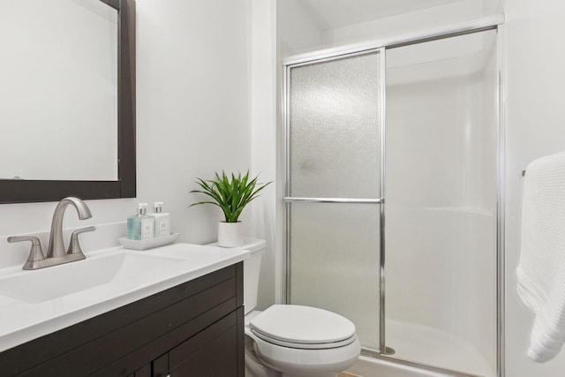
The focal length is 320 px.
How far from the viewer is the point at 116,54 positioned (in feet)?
3.94

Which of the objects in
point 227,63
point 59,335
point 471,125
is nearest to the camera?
point 59,335

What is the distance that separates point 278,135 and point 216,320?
4.17 feet

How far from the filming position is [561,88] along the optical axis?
949 mm

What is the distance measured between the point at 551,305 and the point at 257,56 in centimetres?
192

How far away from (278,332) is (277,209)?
31.0 inches

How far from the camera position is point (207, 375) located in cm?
94

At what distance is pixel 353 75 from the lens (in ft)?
6.23

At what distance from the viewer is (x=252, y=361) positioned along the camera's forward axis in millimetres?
1460

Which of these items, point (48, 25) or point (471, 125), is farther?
point (471, 125)

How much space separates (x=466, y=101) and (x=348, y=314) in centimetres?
165

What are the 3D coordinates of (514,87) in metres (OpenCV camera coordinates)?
(1.05, -0.45, 1.46)

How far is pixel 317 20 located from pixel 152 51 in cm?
165

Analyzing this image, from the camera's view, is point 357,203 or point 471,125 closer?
point 357,203

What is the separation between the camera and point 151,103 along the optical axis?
52.9 inches

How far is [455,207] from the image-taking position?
2264 mm

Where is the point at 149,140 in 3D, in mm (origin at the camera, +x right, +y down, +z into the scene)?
(-547, -196, 1334)

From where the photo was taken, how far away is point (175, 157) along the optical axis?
1457 millimetres

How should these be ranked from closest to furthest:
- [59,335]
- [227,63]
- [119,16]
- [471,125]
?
[59,335]
[119,16]
[227,63]
[471,125]

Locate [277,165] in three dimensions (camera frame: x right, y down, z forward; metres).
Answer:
(-0.03, -0.14, 1.99)

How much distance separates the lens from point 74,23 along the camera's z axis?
108 centimetres

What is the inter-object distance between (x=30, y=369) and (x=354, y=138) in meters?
1.69
